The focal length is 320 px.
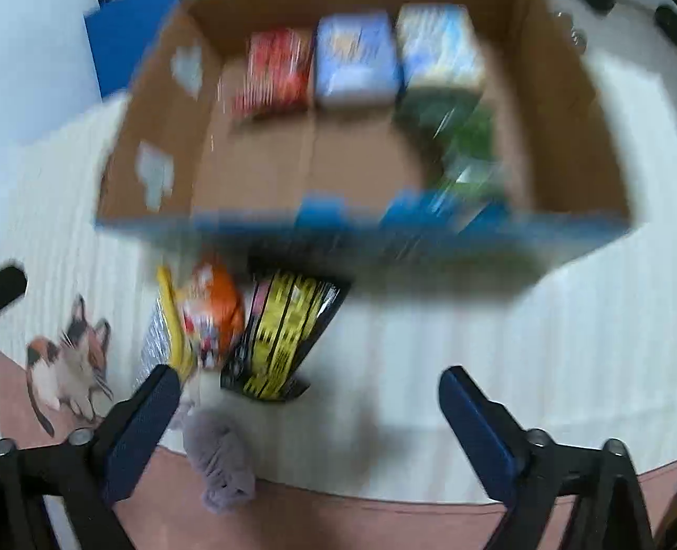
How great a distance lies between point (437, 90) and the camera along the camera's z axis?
21.3 centimetres

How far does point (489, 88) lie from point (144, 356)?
16.28 inches

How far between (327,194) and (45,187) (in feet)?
1.633

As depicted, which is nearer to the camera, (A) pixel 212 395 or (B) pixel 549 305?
(B) pixel 549 305

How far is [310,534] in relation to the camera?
221mm

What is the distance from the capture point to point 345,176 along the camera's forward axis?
0.256 metres

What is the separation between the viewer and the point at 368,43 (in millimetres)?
234

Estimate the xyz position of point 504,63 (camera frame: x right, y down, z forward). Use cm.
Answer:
(16.8, -20.4, 23.7)

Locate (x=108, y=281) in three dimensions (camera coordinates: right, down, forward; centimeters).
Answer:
(-25.6, 0.7, 29.7)

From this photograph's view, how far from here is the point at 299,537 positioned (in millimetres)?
221

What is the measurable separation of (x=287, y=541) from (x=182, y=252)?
0.295 m

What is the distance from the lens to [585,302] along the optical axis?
0.212 meters

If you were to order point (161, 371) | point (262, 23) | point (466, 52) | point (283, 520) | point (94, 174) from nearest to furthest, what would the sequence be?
point (161, 371), point (466, 52), point (283, 520), point (262, 23), point (94, 174)

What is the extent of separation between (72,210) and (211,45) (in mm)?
292

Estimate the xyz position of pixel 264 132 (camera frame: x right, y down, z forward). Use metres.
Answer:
(-0.066, -0.132, 0.274)

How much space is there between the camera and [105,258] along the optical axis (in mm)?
303

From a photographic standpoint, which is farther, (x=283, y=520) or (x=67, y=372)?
(x=67, y=372)

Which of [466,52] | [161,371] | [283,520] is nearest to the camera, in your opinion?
[161,371]

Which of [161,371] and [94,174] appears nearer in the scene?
[161,371]

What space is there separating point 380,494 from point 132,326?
0.935ft

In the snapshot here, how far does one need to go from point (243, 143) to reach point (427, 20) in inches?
8.14

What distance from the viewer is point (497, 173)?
0.197 meters

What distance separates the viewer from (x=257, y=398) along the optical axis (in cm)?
24.1
